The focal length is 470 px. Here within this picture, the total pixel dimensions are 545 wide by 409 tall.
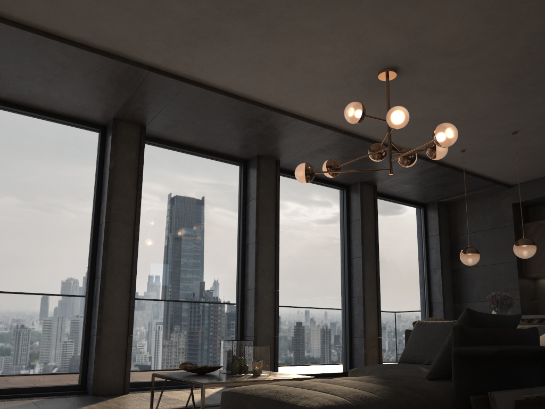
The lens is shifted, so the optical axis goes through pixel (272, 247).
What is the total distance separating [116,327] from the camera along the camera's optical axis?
5004 mm

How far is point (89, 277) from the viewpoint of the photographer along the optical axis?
5.14m

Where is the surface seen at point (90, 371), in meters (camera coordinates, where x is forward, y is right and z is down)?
(4.87, -1.88, 1.29)

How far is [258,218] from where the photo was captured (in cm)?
620

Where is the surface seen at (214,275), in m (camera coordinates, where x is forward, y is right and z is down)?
(6.05, -0.74, 0.35)

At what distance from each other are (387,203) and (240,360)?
17.2 feet

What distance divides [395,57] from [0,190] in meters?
4.09

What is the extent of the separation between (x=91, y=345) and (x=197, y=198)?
2209mm

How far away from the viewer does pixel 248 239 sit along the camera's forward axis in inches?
247

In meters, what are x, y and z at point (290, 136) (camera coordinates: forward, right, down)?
(5.74, 0.22, -1.36)

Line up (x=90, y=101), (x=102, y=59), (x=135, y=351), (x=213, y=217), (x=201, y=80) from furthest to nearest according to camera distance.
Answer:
(x=213, y=217)
(x=135, y=351)
(x=90, y=101)
(x=201, y=80)
(x=102, y=59)

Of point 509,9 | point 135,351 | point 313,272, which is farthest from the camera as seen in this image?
point 313,272

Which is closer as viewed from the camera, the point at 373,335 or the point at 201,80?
the point at 201,80

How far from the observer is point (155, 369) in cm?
544

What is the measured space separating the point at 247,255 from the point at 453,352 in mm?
4086

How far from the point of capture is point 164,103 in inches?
194

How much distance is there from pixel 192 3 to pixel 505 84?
309 cm

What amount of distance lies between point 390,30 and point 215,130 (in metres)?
2.45

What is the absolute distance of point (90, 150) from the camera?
17.7 ft

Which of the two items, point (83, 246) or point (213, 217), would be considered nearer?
point (83, 246)

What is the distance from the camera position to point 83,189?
528 cm

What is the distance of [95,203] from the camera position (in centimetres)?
530

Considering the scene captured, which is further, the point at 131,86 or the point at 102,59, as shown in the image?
the point at 131,86
